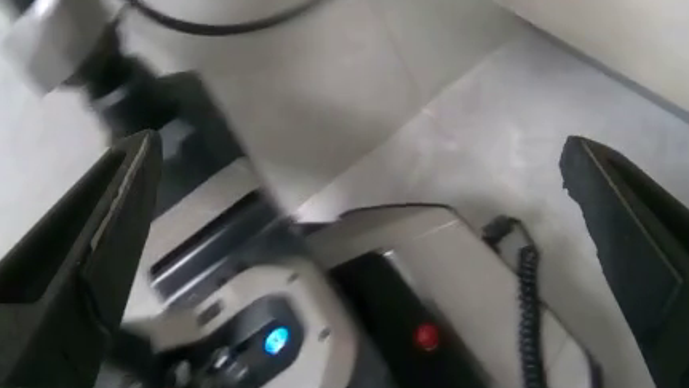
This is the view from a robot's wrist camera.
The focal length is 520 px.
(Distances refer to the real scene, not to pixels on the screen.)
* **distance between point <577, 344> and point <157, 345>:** 44.8 centimetres
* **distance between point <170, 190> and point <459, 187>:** 54.3 centimetres
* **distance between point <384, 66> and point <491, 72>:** 20.6 centimetres
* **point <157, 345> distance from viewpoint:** 46.2 centimetres
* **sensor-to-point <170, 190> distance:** 58.8 centimetres
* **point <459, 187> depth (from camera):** 95.0 centimetres
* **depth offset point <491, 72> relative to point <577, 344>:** 40.3 centimetres
